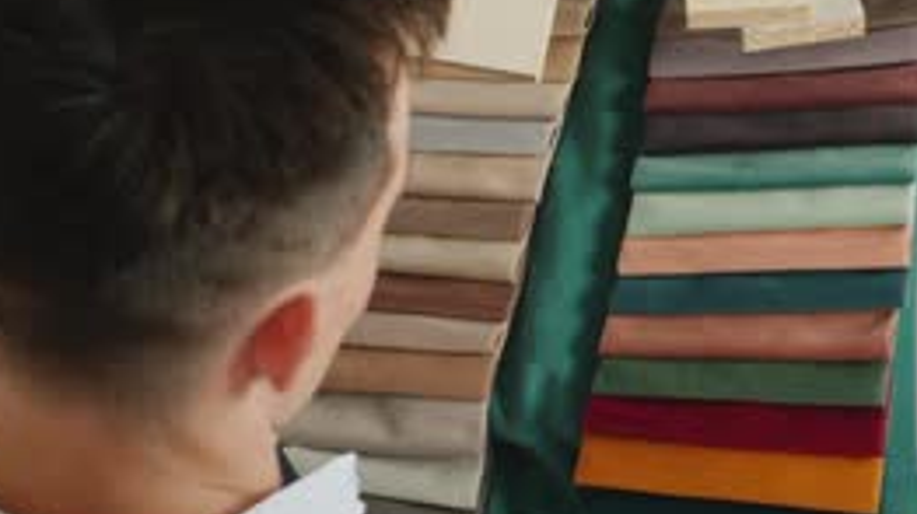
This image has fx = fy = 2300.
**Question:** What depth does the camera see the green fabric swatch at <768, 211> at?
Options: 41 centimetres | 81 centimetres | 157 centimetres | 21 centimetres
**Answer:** 157 centimetres

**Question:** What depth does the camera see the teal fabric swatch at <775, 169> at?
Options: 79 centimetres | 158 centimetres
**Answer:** 158 centimetres

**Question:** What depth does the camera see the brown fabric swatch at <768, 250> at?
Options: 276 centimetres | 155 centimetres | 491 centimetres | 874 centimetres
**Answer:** 155 centimetres

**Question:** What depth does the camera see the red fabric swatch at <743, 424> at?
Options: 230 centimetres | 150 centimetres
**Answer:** 150 centimetres

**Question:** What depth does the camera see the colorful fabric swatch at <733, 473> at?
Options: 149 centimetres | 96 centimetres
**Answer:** 149 centimetres

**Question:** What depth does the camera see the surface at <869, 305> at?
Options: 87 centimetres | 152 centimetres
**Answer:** 152 centimetres

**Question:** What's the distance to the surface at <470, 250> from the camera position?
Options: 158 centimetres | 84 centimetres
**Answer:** 158 centimetres

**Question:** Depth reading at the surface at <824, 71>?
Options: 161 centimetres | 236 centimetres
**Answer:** 161 centimetres

